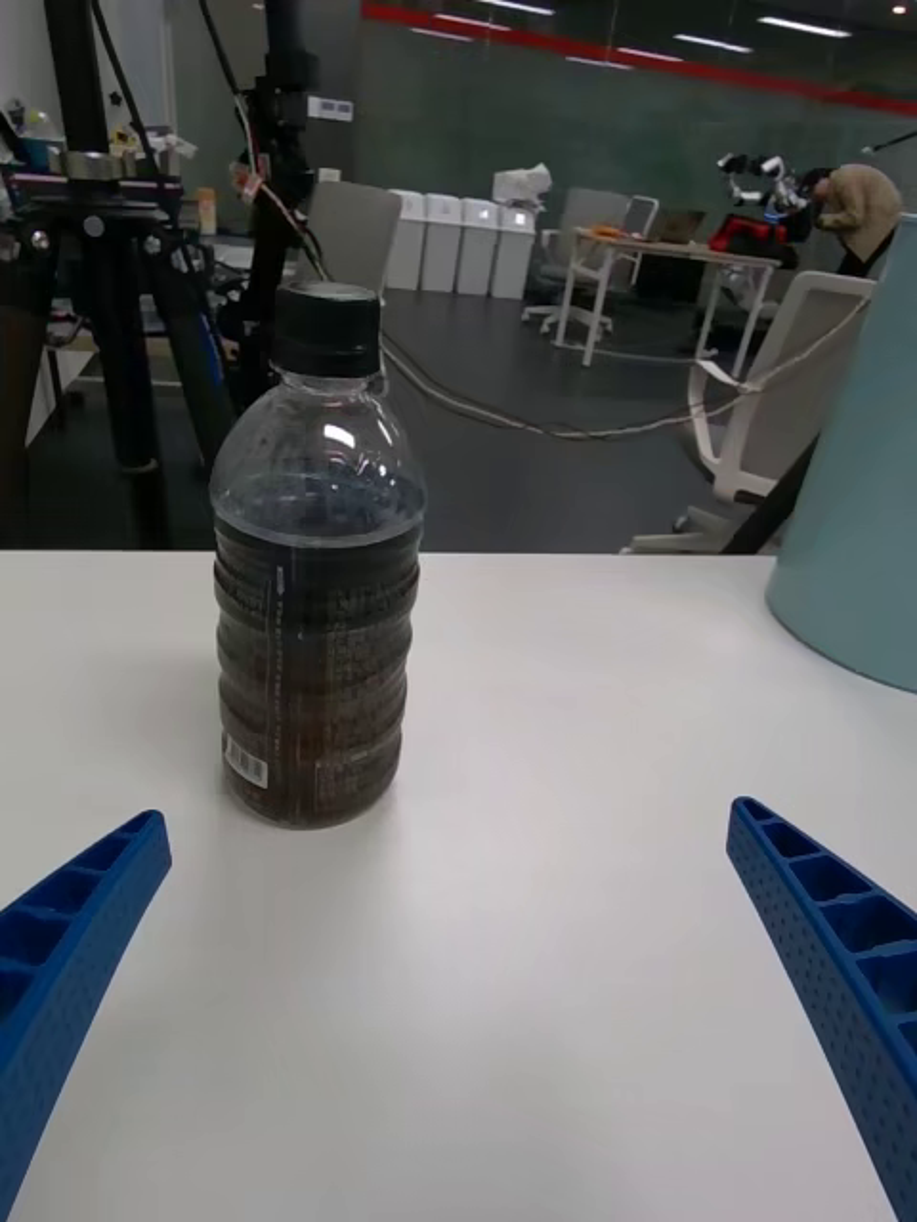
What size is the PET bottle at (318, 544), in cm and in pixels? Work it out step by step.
Real span ≈ 18.5 cm
Opposite edges: (318, 283), (318, 827)
Apparent span = 827 − 283 = 544 px
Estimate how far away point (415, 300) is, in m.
5.856
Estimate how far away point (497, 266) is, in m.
6.186
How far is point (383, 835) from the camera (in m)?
0.278
